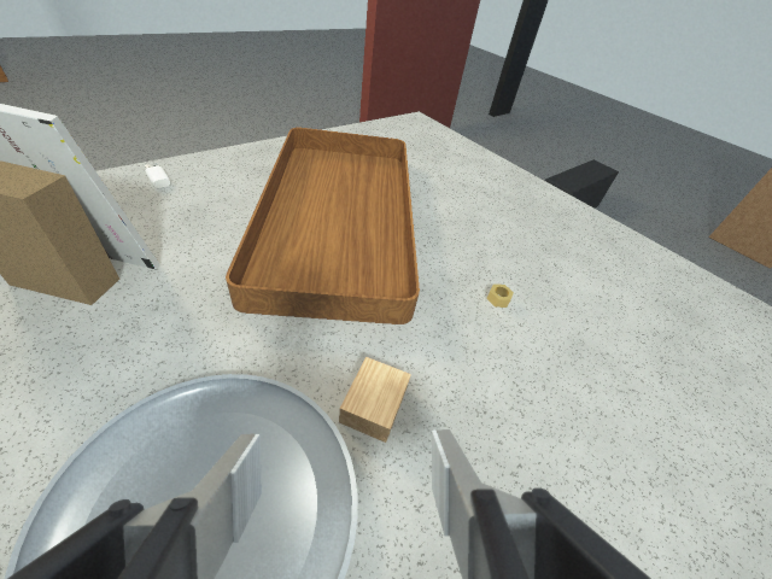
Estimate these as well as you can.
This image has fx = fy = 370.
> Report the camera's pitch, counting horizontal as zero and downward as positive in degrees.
45
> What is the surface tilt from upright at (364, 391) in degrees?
90
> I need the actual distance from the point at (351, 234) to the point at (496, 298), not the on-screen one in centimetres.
15.4
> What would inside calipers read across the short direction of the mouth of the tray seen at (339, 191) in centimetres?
14.3
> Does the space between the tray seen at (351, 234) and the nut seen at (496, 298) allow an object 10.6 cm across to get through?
no
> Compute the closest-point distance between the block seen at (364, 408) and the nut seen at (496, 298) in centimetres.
12.0
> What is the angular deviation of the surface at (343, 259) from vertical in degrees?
90
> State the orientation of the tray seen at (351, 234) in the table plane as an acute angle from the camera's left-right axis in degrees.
90
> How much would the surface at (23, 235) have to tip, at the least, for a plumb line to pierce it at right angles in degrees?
90
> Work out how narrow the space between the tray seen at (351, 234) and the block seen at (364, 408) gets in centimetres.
4.7
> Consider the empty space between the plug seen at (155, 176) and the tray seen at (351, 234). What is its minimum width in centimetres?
10.8
